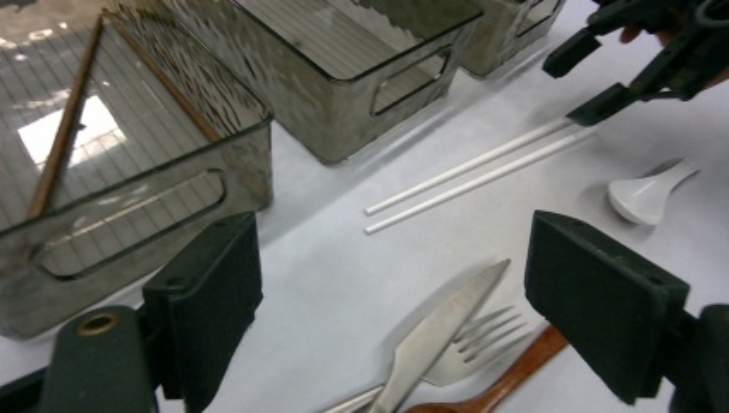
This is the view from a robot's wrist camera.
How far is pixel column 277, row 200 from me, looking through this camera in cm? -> The camera is 25.0 centimeters from pixel column 277, row 200.
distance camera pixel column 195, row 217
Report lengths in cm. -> Estimated at 19.8 centimeters.
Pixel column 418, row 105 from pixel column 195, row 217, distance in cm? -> That's roughly 19.5 centimeters.
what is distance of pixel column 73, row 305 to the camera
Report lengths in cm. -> The depth is 18.2 centimeters.
